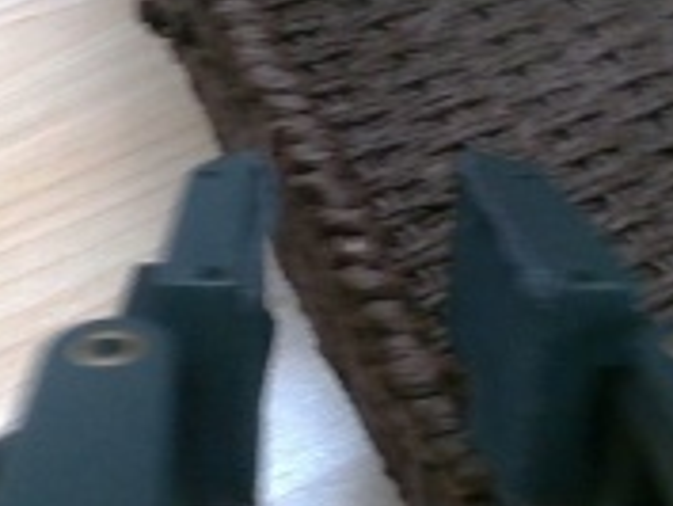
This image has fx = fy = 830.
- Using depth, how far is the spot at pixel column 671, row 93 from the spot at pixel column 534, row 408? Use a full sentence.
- The spot at pixel column 671, row 93 and the spot at pixel column 534, row 408 sit about 0.182 m from each other.
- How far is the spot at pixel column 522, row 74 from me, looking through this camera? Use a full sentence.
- The spot at pixel column 522, row 74 appears at a camera distance of 0.242 m.
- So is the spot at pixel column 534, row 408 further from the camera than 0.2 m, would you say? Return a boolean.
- false
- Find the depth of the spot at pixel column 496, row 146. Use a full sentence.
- The estimated depth of the spot at pixel column 496, row 146 from the camera is 0.233 m.
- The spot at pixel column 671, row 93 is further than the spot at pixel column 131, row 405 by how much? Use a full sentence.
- Measured from the camera, the spot at pixel column 671, row 93 sits behind the spot at pixel column 131, row 405 by 0.169 m.
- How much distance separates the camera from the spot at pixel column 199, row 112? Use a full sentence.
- The spot at pixel column 199, row 112 has a depth from the camera of 0.249 m.
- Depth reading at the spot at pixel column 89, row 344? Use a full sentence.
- The range from the camera to the spot at pixel column 89, row 344 is 0.075 m.
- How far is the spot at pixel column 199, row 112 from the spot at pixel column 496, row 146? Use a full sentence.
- The vector from the spot at pixel column 199, row 112 to the spot at pixel column 496, row 146 has a length of 0.089 m.
